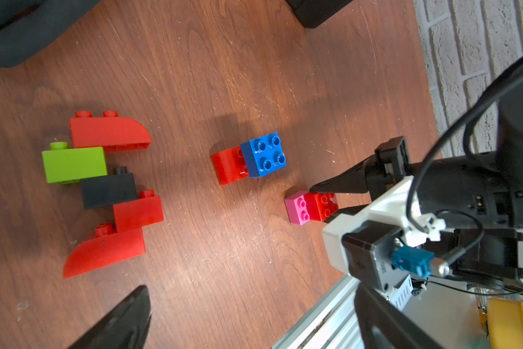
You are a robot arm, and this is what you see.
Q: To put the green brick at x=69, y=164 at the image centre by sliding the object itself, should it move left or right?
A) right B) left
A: A
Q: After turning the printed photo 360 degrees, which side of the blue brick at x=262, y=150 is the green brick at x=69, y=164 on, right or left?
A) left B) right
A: A
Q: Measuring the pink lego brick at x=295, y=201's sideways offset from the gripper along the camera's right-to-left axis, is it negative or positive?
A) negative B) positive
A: A
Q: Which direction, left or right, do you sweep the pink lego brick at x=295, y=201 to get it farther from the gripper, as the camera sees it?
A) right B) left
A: A
